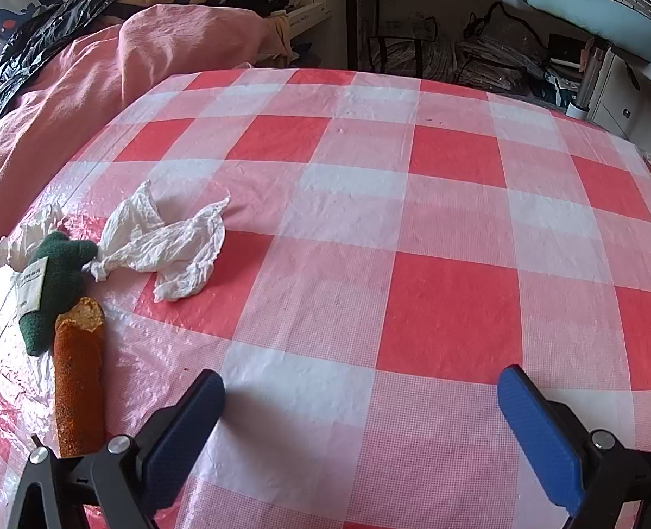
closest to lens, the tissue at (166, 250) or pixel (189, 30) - the tissue at (166, 250)
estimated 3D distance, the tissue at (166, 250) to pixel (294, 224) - 6.2cm
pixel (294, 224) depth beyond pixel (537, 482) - 7.9cm
